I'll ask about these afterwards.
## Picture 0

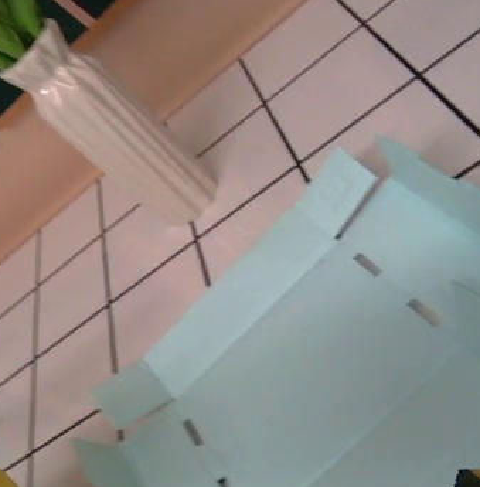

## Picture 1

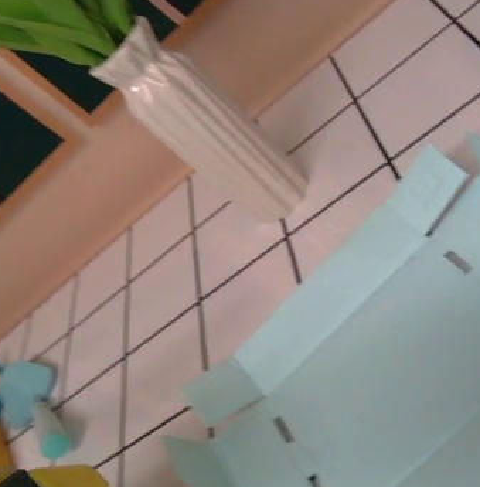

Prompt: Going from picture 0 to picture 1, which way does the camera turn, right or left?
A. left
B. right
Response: A.

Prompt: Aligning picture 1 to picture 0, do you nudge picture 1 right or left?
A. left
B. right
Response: A.

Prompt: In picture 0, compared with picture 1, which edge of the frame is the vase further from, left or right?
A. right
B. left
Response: A.

